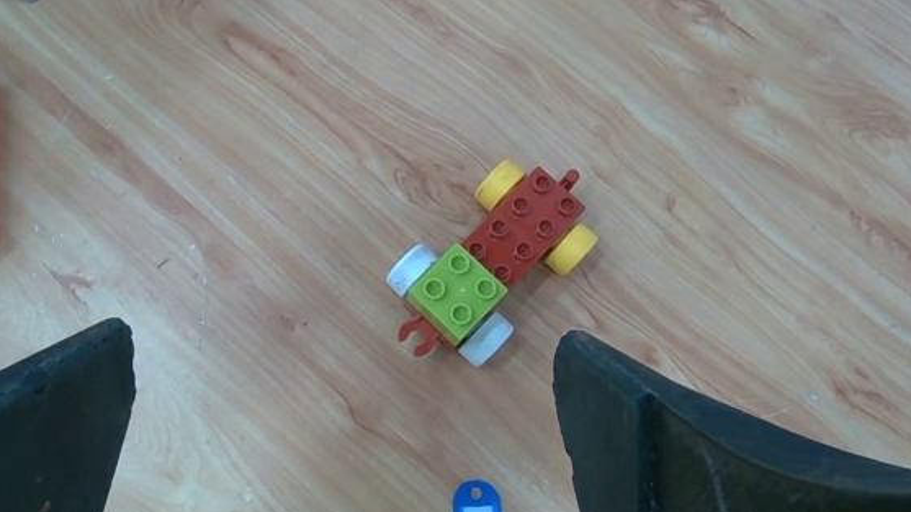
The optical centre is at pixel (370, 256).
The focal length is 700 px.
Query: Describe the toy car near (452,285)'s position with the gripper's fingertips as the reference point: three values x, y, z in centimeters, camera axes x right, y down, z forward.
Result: (4.2, -0.5, 16.3)
